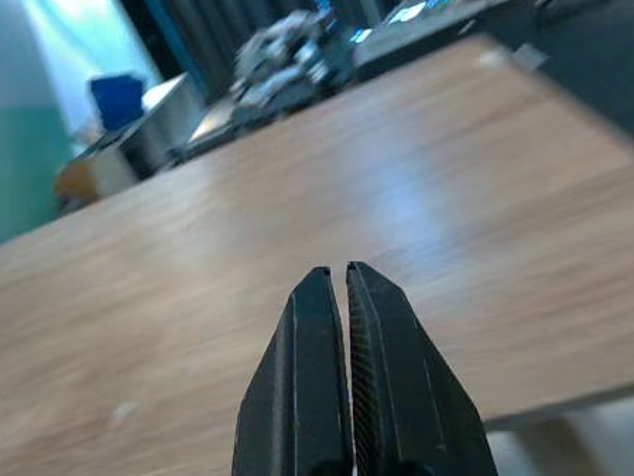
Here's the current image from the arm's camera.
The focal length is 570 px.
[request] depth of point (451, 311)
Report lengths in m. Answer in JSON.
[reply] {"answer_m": 0.283}
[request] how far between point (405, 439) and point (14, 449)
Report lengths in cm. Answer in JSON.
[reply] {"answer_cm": 35.6}
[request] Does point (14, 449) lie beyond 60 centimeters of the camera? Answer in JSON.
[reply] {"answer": false}
